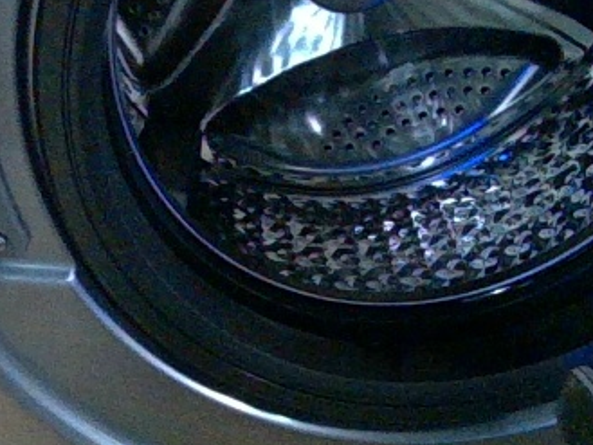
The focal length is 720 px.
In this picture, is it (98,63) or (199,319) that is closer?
(98,63)

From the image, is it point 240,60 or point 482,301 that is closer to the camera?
point 482,301

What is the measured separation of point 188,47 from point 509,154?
0.339 meters

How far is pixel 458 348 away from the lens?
0.468m

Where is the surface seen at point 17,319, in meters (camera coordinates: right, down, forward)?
(-0.148, 0.051, 0.364)

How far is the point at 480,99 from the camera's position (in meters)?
0.705

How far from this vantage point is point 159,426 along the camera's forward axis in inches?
16.18

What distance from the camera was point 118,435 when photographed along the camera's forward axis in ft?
1.352

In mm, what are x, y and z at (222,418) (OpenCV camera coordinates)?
(-43, 114, 412)

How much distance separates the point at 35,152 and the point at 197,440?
202 millimetres

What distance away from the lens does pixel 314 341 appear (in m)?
0.446

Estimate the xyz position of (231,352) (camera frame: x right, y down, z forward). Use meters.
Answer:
(-0.037, 0.074, 0.406)

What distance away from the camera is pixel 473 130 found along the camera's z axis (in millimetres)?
685

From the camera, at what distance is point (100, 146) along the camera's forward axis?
0.328 m

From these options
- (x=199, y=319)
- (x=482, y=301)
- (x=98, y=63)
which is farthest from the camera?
(x=482, y=301)

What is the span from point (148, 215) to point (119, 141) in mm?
48

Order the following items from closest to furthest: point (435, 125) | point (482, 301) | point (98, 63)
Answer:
point (98, 63) < point (482, 301) < point (435, 125)

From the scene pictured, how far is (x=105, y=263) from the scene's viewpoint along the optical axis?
1.158 ft

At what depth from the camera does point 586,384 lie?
0.099m

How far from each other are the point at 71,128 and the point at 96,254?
6.9cm

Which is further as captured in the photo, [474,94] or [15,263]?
[474,94]

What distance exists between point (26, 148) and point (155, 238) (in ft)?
0.297

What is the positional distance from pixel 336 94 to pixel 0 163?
1.538ft
